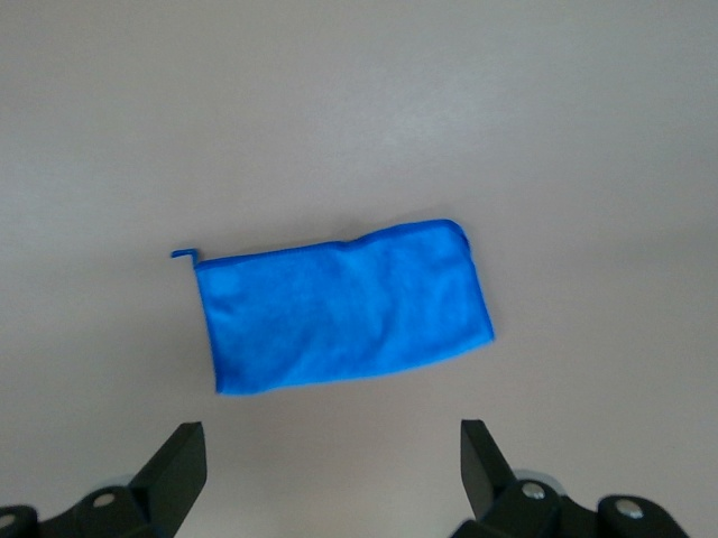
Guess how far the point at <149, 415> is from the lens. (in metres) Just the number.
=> 0.464
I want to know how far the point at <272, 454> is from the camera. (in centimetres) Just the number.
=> 47.7
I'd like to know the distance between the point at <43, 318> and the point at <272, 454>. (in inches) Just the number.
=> 10.9
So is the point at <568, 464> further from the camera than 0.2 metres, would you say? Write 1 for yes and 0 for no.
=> 1
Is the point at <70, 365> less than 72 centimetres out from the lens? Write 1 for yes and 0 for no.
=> 1
